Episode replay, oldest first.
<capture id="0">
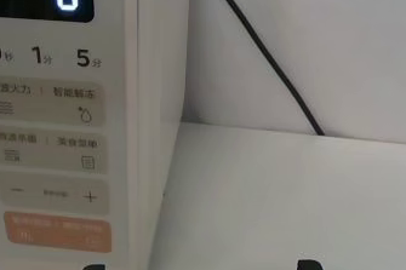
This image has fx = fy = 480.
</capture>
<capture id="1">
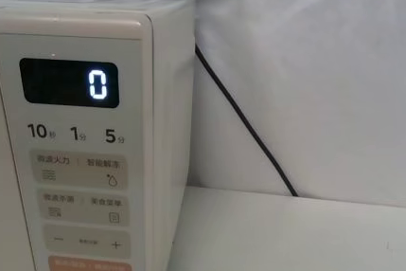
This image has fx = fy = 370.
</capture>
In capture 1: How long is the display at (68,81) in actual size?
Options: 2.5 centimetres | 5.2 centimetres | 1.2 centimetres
5.2 centimetres
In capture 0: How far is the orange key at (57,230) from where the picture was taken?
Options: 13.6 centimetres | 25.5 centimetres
25.5 centimetres
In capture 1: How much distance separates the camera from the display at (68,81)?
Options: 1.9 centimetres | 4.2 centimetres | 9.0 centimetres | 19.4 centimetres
19.4 centimetres
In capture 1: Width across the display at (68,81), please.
2.4 centimetres.
